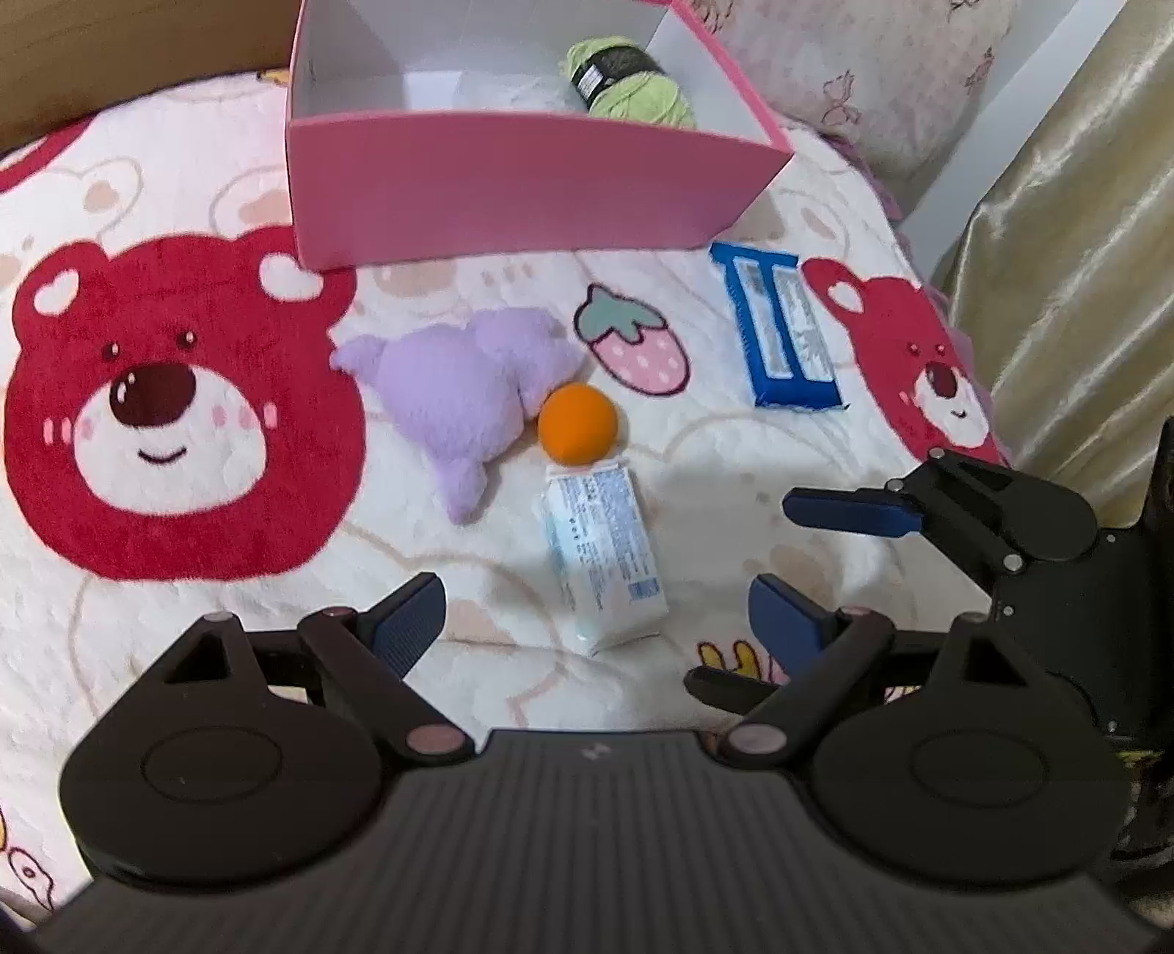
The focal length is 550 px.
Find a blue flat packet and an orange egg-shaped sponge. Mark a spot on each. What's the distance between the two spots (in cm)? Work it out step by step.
Blue flat packet: pixel (782, 327), depth ~ 36.0 cm
Orange egg-shaped sponge: pixel (578, 424), depth ~ 26.2 cm
Gap across the image ~ 15.7 cm
Depth gap = 36.0 - 26.2 = 9.8 cm
Total distance = sqrt(gap across the image**2 + depth gap**2) = sqrt(15.7**2 + 9.8**2) = 18.5 cm
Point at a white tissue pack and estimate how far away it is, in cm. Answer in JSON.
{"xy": [606, 566], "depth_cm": 25.2}
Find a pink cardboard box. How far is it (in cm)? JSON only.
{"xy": [507, 184], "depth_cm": 26.0}
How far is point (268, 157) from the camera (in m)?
0.284
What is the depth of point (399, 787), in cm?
5.1
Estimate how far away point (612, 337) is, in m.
0.326
